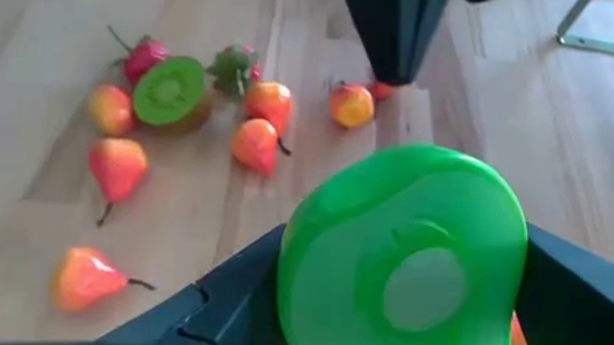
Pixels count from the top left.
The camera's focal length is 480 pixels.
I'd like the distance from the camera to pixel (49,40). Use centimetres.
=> around 35.6 cm
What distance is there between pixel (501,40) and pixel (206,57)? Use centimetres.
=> around 26.2 cm
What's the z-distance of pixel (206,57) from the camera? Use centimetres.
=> around 36.6 cm
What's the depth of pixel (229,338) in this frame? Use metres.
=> around 0.065 m
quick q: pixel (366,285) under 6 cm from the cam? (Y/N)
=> N
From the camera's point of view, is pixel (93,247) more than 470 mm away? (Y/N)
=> N
